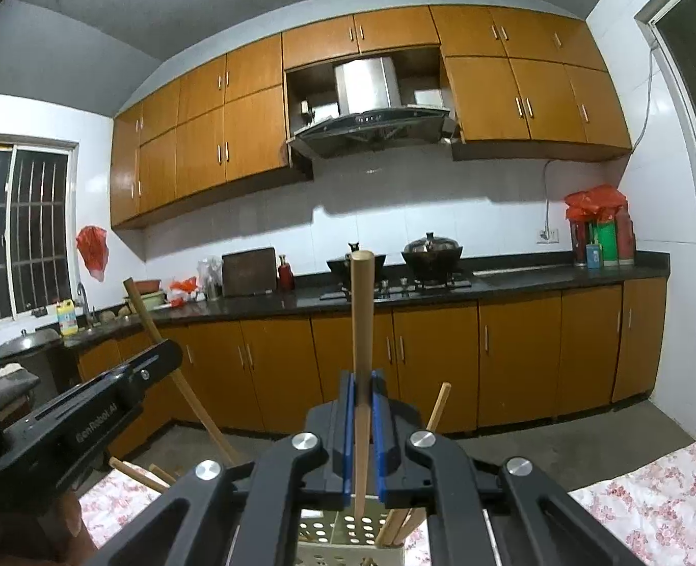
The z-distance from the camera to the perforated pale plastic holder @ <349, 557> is 19 centimetres.
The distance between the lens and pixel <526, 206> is 168 centimetres.
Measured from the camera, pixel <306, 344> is 145 centimetres away.
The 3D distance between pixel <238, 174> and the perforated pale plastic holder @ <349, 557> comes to 181 centimetres.
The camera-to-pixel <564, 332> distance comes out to 119 centimetres.
